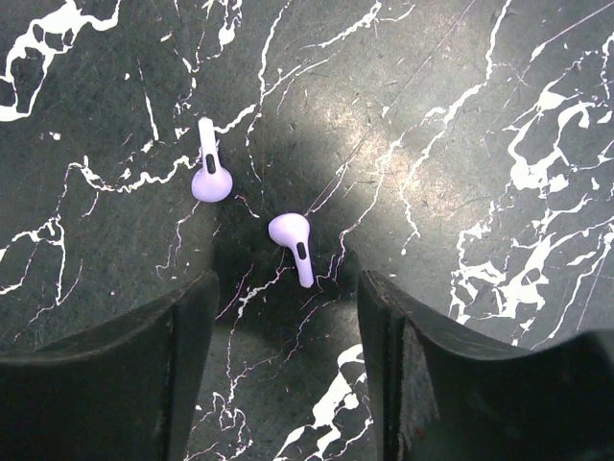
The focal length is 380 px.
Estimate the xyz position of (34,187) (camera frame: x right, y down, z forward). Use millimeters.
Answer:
(-117, -20, 160)

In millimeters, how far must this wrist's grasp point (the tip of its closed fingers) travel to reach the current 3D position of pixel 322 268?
22

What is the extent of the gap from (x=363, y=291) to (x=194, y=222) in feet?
0.257

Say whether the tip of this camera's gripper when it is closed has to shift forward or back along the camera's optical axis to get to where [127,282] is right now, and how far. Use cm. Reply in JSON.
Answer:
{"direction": "forward", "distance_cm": 1.9}

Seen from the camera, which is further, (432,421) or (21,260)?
(21,260)

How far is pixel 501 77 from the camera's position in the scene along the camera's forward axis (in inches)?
5.84

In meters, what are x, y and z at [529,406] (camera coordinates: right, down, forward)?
(0.026, 0.020, 0.044)

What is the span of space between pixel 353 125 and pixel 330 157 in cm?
1.6

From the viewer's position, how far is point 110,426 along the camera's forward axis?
0.065 meters

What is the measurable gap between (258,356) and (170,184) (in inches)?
3.41

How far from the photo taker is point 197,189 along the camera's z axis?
14.9cm

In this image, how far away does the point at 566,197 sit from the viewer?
0.518 feet

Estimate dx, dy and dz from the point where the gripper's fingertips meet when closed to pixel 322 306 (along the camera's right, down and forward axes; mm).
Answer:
(15, 16, 20)

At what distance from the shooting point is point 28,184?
0.159 metres

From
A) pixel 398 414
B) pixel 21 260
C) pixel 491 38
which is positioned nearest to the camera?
pixel 398 414

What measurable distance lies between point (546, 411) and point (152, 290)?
0.524 ft

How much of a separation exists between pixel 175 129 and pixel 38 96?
57mm

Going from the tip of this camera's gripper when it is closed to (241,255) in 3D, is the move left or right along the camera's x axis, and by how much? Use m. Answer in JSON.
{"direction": "left", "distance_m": 0.021}

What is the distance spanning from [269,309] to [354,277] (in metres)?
0.041

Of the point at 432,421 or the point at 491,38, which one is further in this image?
the point at 491,38

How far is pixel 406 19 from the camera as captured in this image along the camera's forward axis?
0.144 m

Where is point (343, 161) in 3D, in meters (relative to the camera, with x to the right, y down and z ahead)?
(0.015, -0.030, 0.156)

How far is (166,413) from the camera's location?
8.9 centimetres

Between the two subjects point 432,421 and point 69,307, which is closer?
point 432,421

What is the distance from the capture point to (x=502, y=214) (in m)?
0.160

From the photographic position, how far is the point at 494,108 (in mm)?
151

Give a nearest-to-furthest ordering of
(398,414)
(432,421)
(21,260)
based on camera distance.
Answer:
(432,421) < (398,414) < (21,260)
